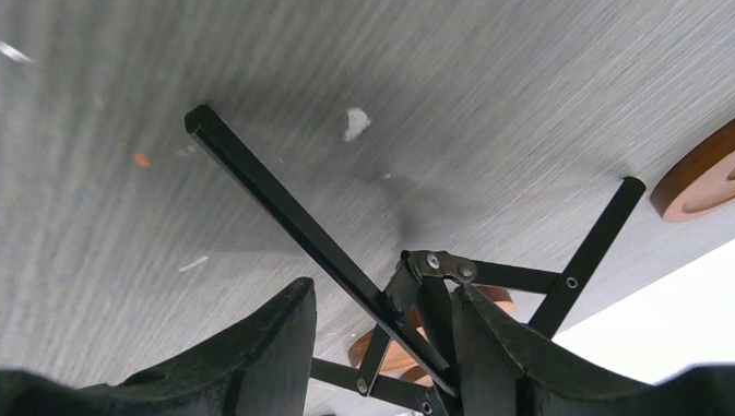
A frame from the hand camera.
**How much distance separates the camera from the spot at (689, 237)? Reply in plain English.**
From the viewpoint of this photo, the spot at (689, 237) is 14.6 in away.

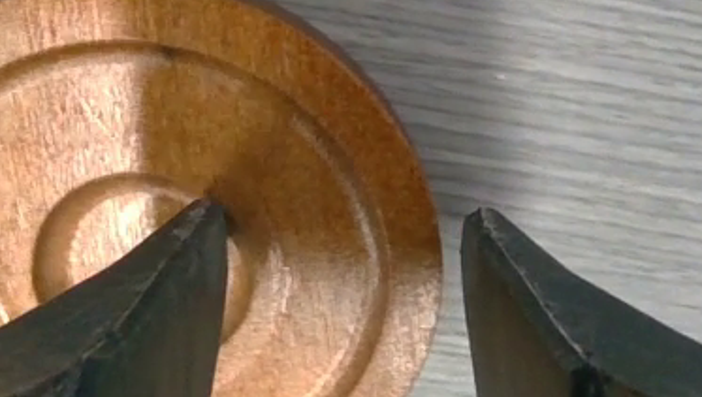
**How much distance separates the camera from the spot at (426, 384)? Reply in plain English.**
From the viewpoint of this photo, the spot at (426, 384) is 6.7 in away.

